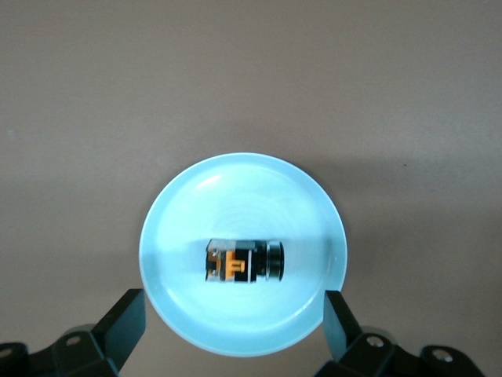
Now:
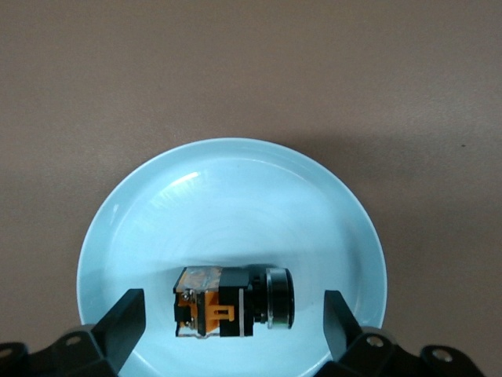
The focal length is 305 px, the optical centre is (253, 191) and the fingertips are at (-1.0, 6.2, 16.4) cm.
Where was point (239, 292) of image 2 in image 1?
[249, 252]
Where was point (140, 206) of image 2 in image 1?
[183, 195]
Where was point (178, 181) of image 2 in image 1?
[210, 180]
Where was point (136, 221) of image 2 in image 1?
[179, 205]
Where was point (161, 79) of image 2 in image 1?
[202, 110]
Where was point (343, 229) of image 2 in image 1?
[320, 220]
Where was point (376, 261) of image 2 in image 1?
[341, 244]
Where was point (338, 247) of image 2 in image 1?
[317, 231]
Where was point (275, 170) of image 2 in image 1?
[276, 176]
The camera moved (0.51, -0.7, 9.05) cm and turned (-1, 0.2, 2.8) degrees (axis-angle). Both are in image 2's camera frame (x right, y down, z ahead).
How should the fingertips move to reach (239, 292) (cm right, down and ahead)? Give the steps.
In image 1: (249, 252)
Lens distortion: small
Corrected for the turn = (249, 252) rotated by (1, -0.2, -2.8) degrees = (251, 247)
Shift in y = 247 − 292 = -45 px
Pixels from centre = 247 − 191 = 56 px
Depth = (focal length × move down − pixels from centre × move ahead) ÷ shift = (305 × (-0.7) − 56 × 9.05) ÷ (-45) = (-213.5 − 506.8) ÷ (-45) = -720.3 ÷ (-45) = 16.0 cm
Right of the camera = (x − centre x) × depth ÷ focal length = (239 − 253) × 16.0 ÷ 305 = -0.7 cm
Down from the camera = (y − centre y) × depth ÷ focal length = (292 − 191) × 16.0 ÷ 305 = 5.3 cm
From the fingertips = (right, down, depth) − fingertips = (-0.7, 5.3, 16.0) − (-1.0, 6.2, 16.4) = (0.3, -0.9, -0.4) cm
Would closing now pinch that exact spot? yes
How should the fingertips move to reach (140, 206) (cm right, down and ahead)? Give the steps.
In image 1: (183, 195)
Lens distortion: small
Corrected for the turn = (183, 195) rotated by (1, -0.2, -2.8) degrees = (182, 193)
Shift in x = 182 − 140 = 42 px
Pixels from centre = 182 − 253 = -71 px
Depth = (focal length × move right − pixels from centre × move ahead) ÷ shift = (305 × 0.51 − (-71) × 9.05) ÷ 42 = (155.55 − (-642.55)) ÷ 42 = 798.1 ÷ 42 = 19.0 cm
Right of the camera = (x − centre x) × depth ÷ focal length = (140 − 253) × 19.0 ÷ 305 = -7.0 cm
Down from the camera = (y − centre y) × depth ÷ focal length = (206 − 191) × 19.0 ÷ 305 = 0.9 cm
From the fingertips = (right, down, depth) − fingertips = (-7.0, 0.9, 19.0) − (-1.0, 6.2, 16.4) = (-6.0, -5.3, 2.6) cm
Would closing now pinch that exact spot? no
